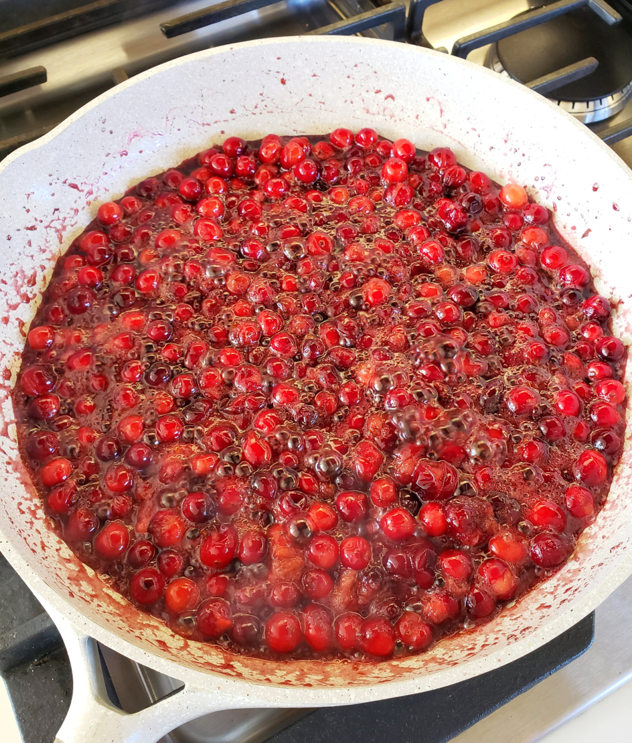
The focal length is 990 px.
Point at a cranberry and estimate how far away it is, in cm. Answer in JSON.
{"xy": [318, 627], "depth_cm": 35.2}
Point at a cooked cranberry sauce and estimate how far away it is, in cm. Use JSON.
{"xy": [323, 396], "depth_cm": 39.2}
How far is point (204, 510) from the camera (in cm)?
36.9
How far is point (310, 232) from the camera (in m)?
0.437
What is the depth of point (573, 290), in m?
0.423
